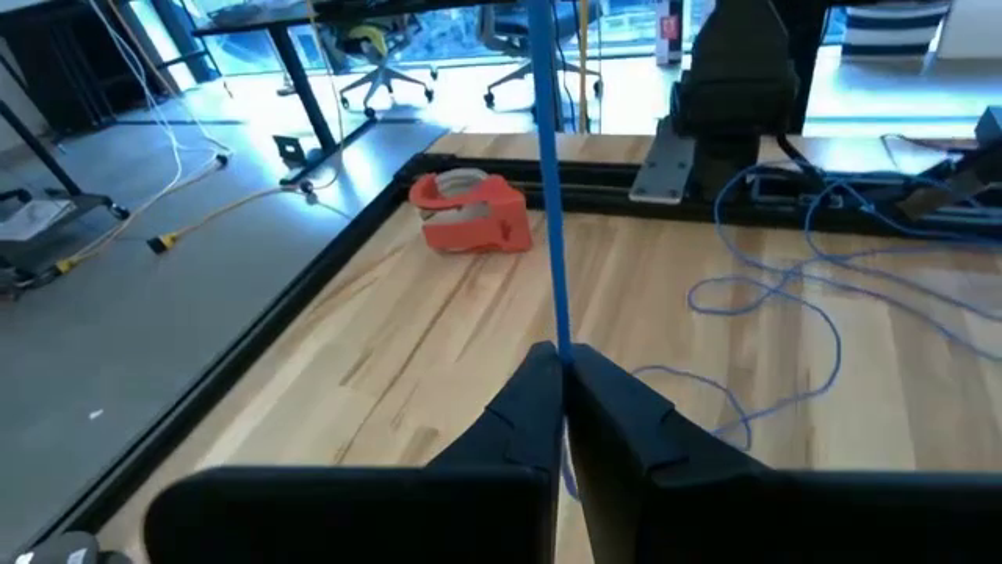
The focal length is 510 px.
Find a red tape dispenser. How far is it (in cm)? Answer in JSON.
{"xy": [468, 215], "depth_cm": 48.7}
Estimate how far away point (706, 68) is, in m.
0.403
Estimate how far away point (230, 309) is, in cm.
193.1
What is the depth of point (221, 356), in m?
0.439
